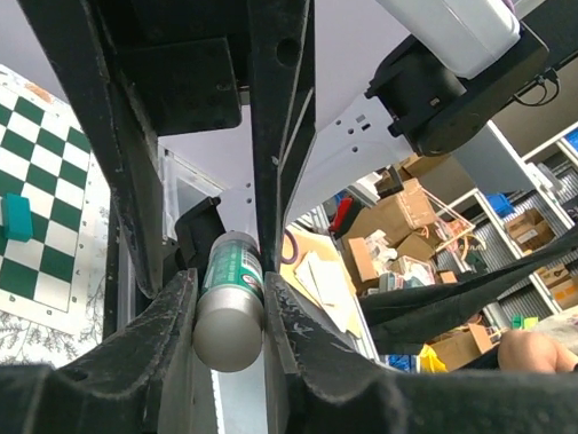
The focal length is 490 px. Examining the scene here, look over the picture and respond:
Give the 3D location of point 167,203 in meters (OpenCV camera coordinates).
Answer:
(-0.182, -0.020, 0.721)

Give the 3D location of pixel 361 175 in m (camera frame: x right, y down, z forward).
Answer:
(0.067, -0.039, 0.482)

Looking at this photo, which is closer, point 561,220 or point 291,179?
point 291,179

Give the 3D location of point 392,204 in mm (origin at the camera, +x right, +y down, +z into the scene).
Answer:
(676, -83, 3389)

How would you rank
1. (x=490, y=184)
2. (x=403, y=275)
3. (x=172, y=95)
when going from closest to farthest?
(x=172, y=95)
(x=490, y=184)
(x=403, y=275)

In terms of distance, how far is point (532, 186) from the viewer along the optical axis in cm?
102.9

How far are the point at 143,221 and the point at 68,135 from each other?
53.7cm

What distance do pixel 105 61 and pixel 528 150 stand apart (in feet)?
15.245

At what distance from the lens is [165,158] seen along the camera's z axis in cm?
79.8

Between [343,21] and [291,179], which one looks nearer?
[291,179]

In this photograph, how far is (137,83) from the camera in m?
0.184

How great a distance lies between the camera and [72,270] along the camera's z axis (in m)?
0.508

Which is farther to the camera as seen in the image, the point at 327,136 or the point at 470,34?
the point at 327,136

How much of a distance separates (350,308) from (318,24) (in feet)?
1.736

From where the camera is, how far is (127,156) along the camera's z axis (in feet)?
0.534

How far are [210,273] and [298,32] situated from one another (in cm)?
7.7

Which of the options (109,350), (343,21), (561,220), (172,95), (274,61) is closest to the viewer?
(109,350)

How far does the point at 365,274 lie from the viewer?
3.018 meters

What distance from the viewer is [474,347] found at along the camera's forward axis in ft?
10.537

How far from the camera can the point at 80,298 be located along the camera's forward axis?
49.4cm

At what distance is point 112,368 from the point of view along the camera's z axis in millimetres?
74

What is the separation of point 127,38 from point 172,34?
0.017 meters

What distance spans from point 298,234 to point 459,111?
1.951 ft
